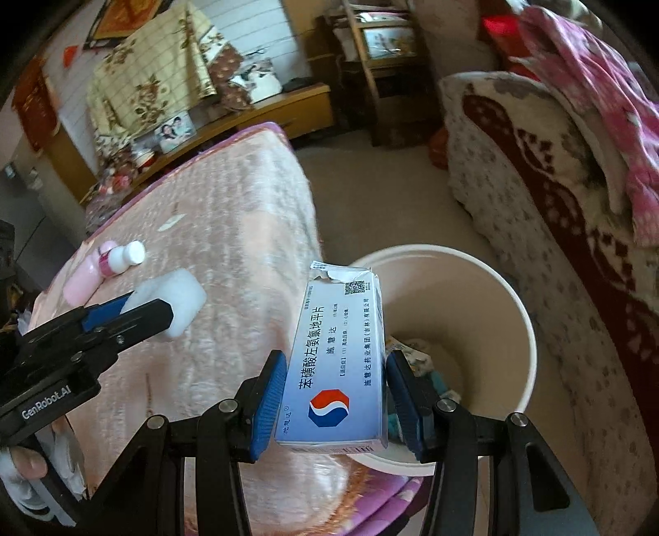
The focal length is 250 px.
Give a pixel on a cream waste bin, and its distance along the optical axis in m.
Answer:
[523, 330], 0.227 m

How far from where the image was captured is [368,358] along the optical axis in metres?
0.10

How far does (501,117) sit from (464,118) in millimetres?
188

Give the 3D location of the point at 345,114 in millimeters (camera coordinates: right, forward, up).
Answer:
(91, 1446, 1228)

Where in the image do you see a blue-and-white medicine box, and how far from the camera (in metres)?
(340,363), 0.102 metres

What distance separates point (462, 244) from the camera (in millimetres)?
777

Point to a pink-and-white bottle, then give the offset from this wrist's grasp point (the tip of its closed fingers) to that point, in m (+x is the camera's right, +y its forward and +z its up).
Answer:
(117, 258), offset (-0.384, 0.201, 0.098)

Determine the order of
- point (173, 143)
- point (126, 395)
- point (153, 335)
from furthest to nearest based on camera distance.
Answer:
point (173, 143), point (126, 395), point (153, 335)

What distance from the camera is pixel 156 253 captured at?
0.35m

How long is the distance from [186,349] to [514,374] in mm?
367

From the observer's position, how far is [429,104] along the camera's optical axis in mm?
1058

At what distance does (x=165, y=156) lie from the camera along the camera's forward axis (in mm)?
1209

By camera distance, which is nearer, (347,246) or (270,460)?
(270,460)

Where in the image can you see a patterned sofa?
[556, 198]

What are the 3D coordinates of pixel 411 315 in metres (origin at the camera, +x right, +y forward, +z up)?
(0.142, 0.440, -0.040)

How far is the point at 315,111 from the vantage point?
121.1cm

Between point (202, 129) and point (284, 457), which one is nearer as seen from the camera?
point (284, 457)

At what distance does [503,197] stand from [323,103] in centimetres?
117.6

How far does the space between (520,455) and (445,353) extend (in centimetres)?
45.8

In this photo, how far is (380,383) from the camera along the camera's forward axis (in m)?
0.09

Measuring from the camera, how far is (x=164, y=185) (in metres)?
0.59
